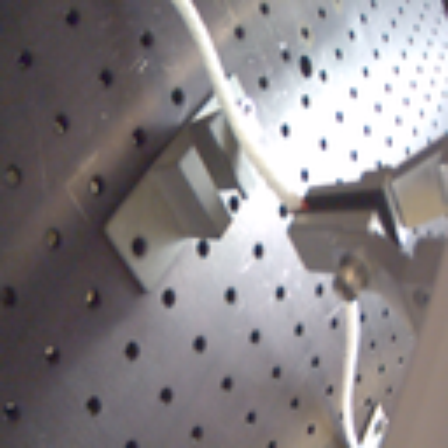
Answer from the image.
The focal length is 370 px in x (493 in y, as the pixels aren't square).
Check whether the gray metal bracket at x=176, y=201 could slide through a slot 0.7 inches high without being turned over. Nope.
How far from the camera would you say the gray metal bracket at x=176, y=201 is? 6.0 inches.
